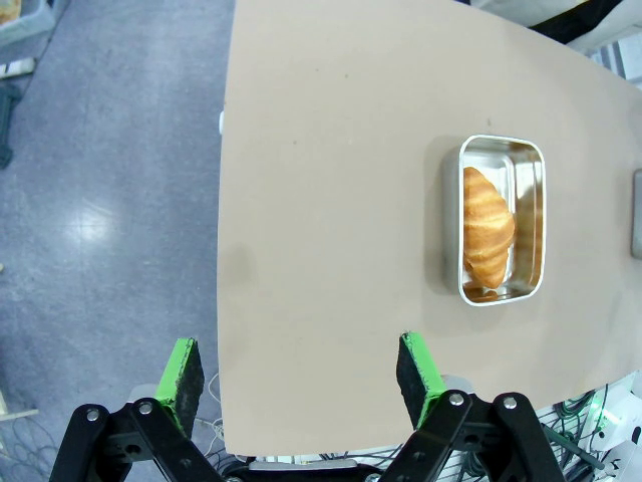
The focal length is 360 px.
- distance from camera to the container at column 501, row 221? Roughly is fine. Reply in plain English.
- The depth at the container at column 501, row 221 is 0.4 m.
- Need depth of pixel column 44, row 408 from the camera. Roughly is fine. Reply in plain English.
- The photo places pixel column 44, row 408 at a depth of 1.2 m.
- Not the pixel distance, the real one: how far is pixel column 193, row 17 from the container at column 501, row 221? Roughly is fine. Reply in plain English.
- Measured point to point, pixel column 193, row 17 and the container at column 501, row 221 are 1.3 m apart.
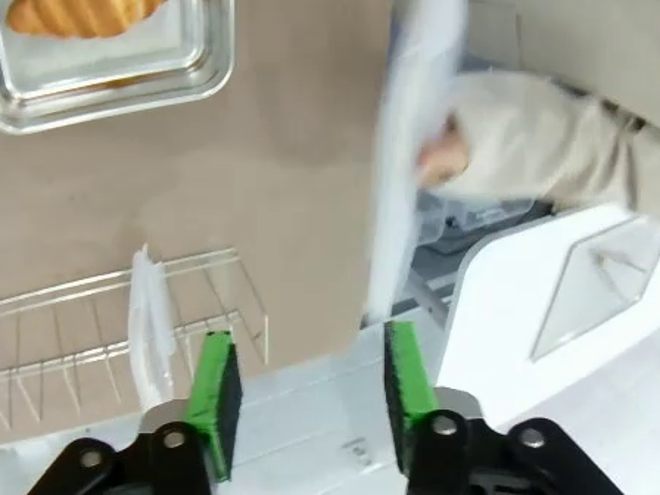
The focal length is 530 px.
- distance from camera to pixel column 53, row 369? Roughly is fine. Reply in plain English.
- The depth at pixel column 53, row 369 is 0.5 m.
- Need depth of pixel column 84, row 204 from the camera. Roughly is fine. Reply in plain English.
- The photo places pixel column 84, row 204 at a depth of 0.4 m.
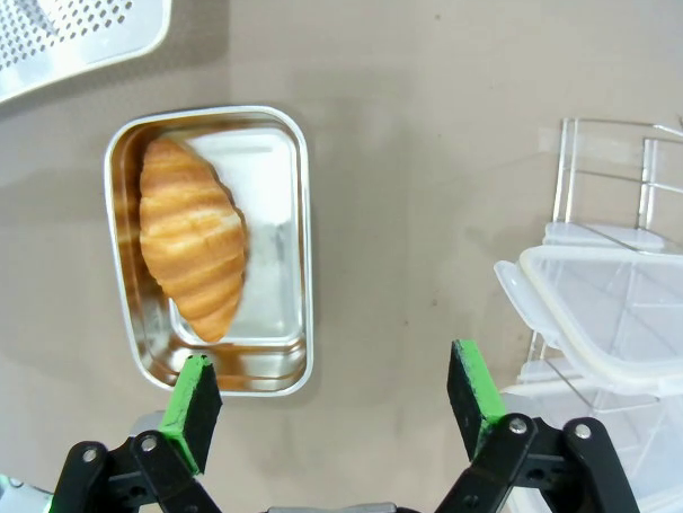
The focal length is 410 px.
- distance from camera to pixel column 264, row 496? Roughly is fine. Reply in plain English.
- The depth at pixel column 264, row 496 is 0.3 m.
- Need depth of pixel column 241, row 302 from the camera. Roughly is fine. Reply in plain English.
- The photo places pixel column 241, row 302 at a depth of 0.3 m.
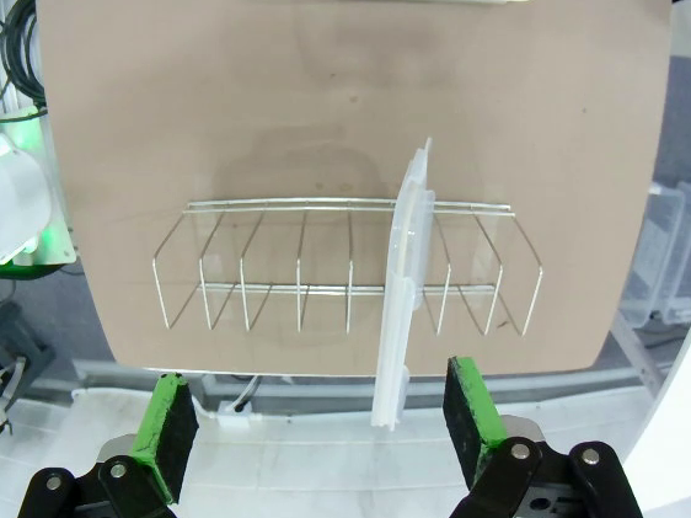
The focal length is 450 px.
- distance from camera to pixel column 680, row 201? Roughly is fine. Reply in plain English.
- The depth at pixel column 680, row 201 is 1.2 m.
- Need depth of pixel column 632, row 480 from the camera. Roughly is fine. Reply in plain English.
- The photo places pixel column 632, row 480 at a depth of 0.6 m.
